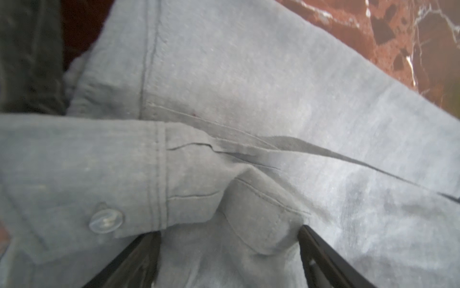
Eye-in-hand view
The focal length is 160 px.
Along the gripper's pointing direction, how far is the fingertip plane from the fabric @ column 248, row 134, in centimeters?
~3.6 cm.

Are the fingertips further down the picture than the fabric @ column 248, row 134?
Yes.

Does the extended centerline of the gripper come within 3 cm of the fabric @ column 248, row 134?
No.

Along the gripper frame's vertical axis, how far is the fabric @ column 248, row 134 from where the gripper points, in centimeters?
Up: 4.5 cm.

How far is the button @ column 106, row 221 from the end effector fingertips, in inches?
~2.4 in.

